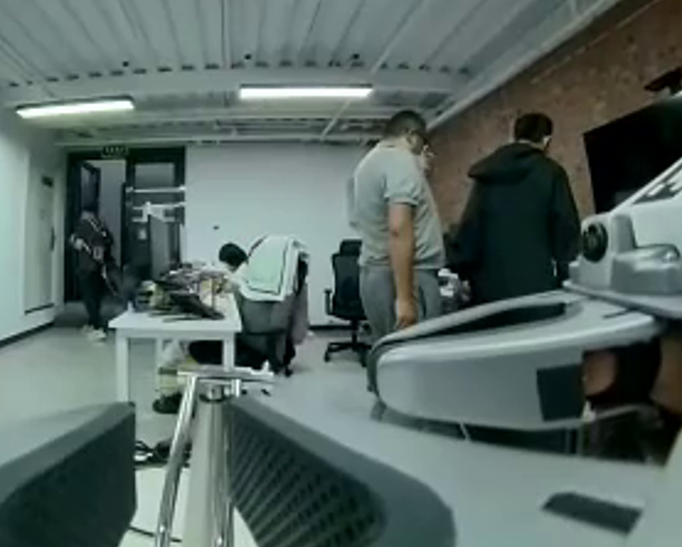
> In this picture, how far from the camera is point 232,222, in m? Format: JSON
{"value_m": 4.53}
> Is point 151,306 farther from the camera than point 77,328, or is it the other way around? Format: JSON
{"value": "point 77,328"}
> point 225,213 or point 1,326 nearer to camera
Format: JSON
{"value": "point 1,326"}
